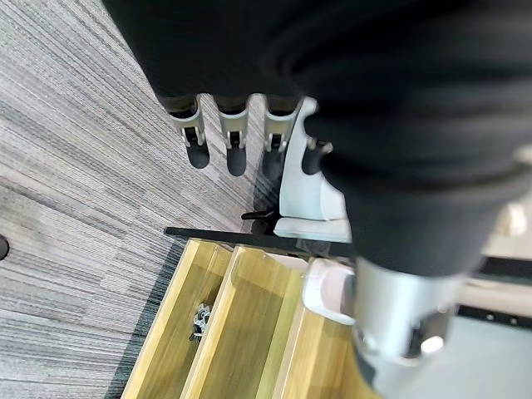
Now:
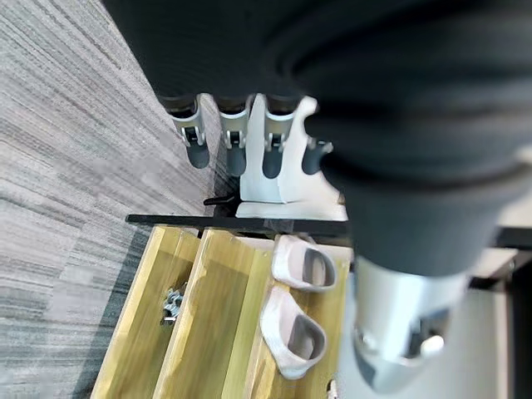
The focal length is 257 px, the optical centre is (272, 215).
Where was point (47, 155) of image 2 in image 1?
[97, 171]
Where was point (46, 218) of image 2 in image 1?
[93, 228]
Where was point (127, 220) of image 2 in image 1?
[165, 232]
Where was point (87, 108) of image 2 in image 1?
[135, 127]
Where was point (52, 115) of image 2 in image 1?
[104, 133]
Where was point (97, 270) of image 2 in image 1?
[134, 279]
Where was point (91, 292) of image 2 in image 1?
[127, 300]
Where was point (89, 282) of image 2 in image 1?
[126, 290]
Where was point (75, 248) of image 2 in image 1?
[115, 258]
